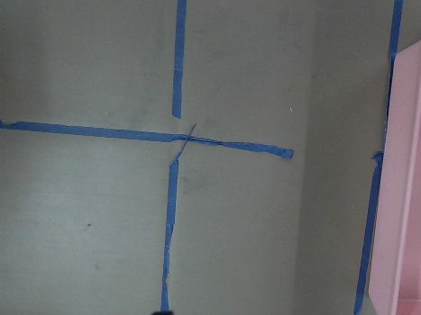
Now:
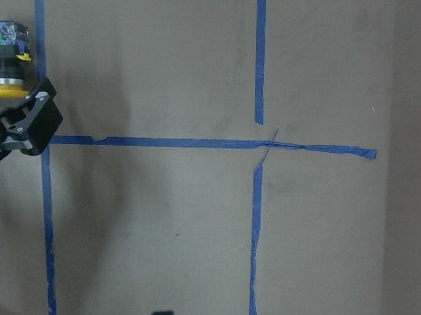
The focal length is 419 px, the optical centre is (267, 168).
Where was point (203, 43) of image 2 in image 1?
[121, 31]
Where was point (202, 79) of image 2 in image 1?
[119, 68]
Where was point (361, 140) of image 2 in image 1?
[278, 140]
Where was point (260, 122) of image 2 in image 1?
[178, 116]
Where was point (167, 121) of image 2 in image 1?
[81, 109]
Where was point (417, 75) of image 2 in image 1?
[335, 78]
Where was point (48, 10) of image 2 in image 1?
out of view
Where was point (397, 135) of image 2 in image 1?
[313, 136]
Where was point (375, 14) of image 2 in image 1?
[296, 16]
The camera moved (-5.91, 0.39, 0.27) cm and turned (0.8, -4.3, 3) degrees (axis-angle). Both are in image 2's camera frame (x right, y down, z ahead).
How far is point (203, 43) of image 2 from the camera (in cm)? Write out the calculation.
Match in image 1: (121, 31)
Lens distortion: small
Corrected for the turn = (121, 31) rotated by (-0.8, 4.3, -3) degrees = (149, 47)
Parallax in x = 149 - 203 = -54 px
Pixels from centre = 149 - 267 = -118 px
Depth = (focal length * move right - pixels from centre * move ahead) / parallax = (419 * (-5.91) - (-118) * 0.27) / (-54) = (-2476.29 - (-31.86)) / (-54) = -2444.43 / (-54) = 45.3 cm
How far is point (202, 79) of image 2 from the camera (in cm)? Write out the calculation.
Match in image 1: (119, 68)
Lens distortion: small
Corrected for the turn = (119, 68) rotated by (-0.8, 4.3, -3) degrees = (149, 83)
Parallax in x = 149 - 202 = -53 px
Pixels from centre = 149 - 267 = -118 px
Depth = (focal length * move right - pixels from centre * move ahead) / parallax = (419 * (-5.91) - (-118) * 0.27) / (-53) = (-2476.29 - (-31.86)) / (-53) = -2444.43 / (-53) = 46.1 cm
